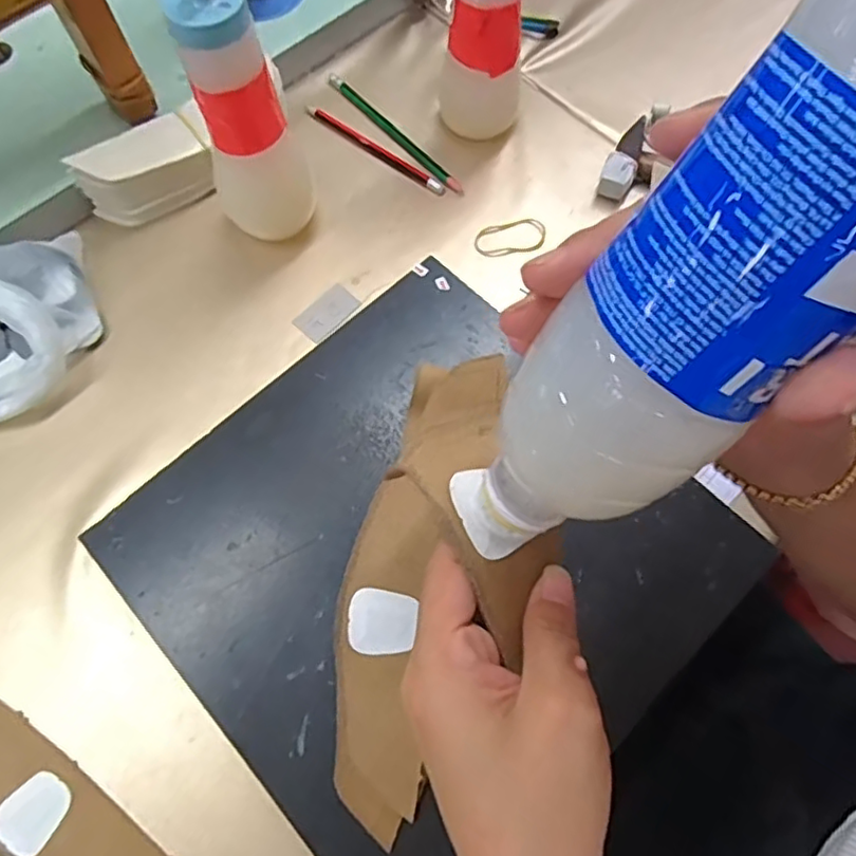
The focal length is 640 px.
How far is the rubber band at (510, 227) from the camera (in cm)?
49.9
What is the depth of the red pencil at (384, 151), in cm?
53.4
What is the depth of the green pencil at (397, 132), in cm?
53.9
